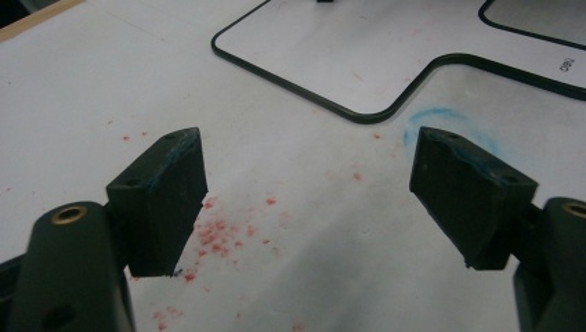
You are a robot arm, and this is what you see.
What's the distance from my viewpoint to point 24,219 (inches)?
6.5
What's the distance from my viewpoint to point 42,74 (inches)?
9.9
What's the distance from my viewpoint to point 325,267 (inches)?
5.1
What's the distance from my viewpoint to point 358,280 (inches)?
4.9
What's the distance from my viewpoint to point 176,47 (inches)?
9.8
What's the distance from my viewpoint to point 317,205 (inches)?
5.8
